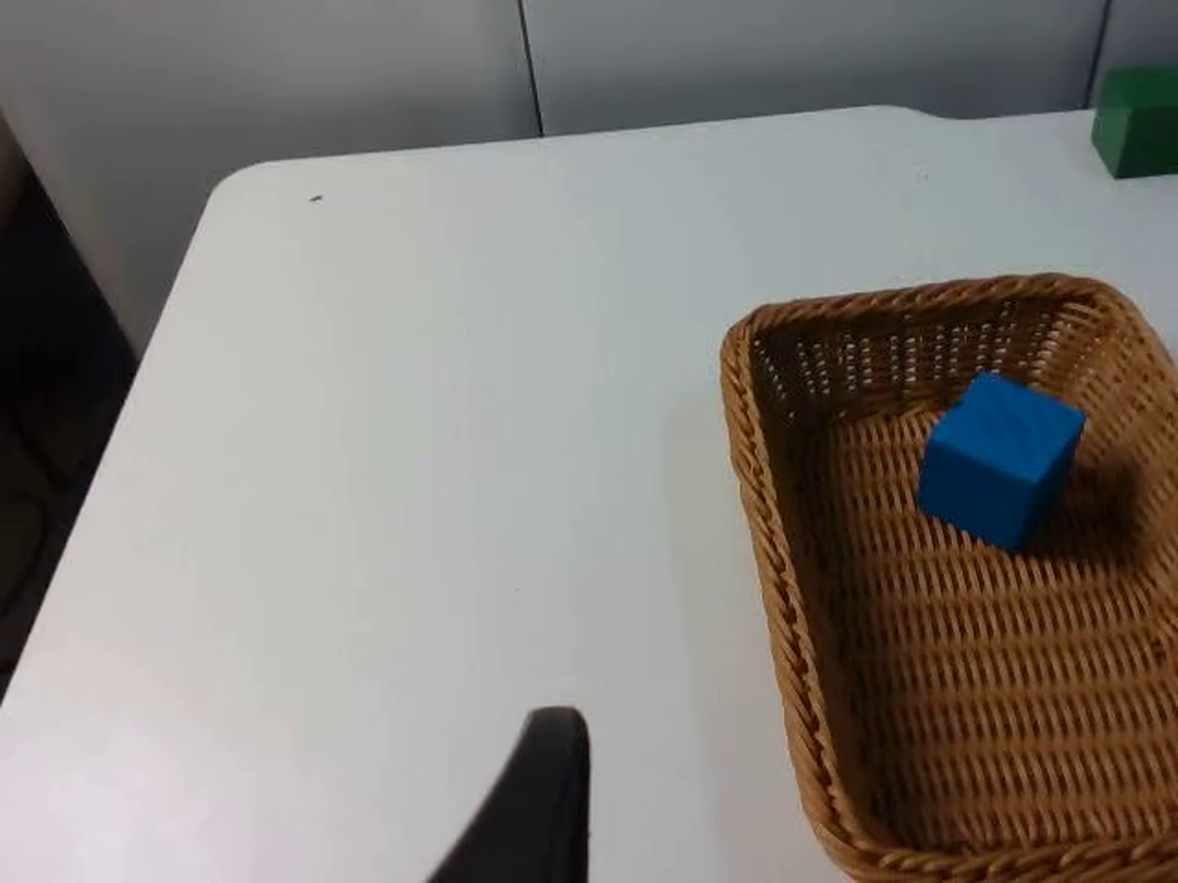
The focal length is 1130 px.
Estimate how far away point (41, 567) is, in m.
1.610
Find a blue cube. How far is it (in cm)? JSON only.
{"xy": [994, 460], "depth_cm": 48.4}
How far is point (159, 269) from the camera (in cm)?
101.0
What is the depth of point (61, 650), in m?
0.552
